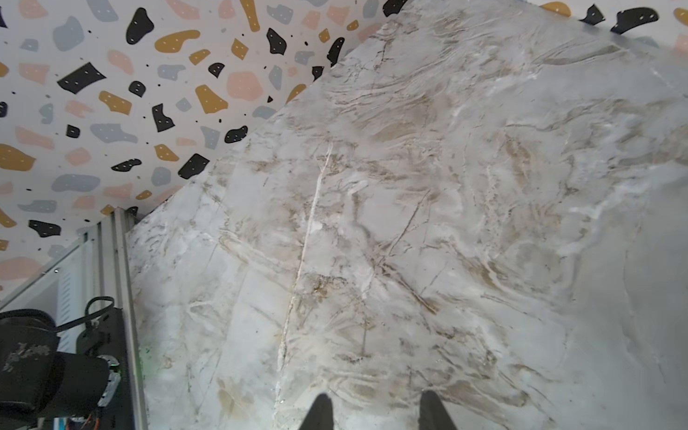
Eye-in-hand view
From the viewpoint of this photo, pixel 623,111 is 314 millimeters away.
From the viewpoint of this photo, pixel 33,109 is 503 millimeters away.
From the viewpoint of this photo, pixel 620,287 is 241 millimeters away.
